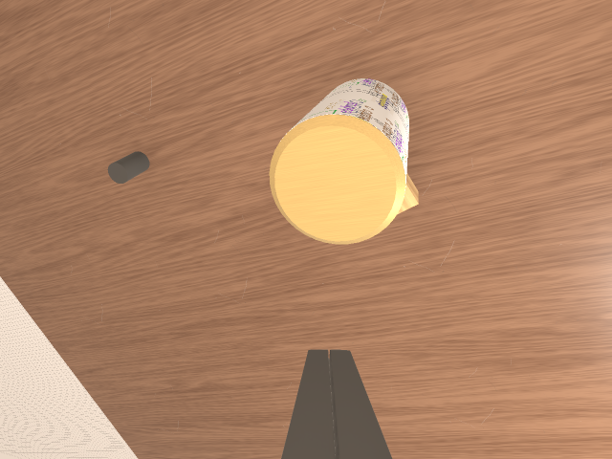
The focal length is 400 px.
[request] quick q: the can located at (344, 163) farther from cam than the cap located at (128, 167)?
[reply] No.
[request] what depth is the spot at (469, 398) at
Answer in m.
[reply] Around 0.391 m.
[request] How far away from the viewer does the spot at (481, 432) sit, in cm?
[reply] Around 40.9 cm.
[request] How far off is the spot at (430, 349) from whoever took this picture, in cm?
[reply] Around 37.5 cm.
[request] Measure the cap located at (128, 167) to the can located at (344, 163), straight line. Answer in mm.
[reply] Around 217 mm.
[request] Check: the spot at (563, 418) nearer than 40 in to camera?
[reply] Yes.
